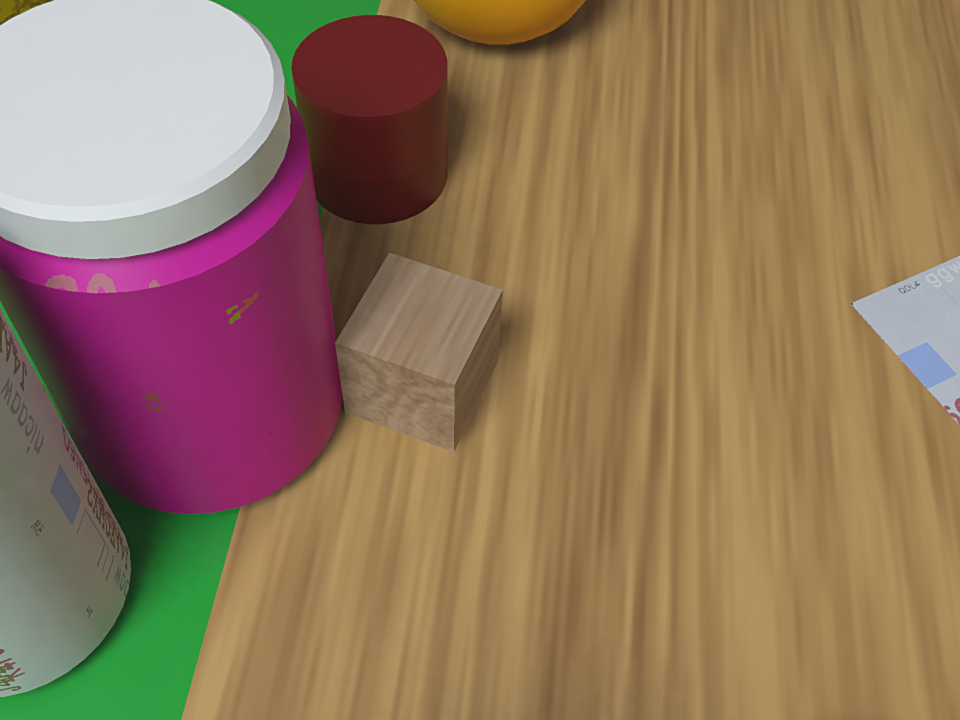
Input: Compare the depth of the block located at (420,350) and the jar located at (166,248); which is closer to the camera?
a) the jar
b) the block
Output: a)
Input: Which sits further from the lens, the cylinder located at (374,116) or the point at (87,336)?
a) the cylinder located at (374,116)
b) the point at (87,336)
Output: a)
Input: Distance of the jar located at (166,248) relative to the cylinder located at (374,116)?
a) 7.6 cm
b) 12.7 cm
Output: b)
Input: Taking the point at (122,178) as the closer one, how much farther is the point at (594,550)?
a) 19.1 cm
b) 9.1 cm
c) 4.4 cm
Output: b)
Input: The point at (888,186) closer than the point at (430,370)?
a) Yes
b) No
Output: b)
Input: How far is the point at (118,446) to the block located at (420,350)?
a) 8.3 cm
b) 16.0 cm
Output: a)
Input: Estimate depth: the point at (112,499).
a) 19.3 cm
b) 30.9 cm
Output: b)
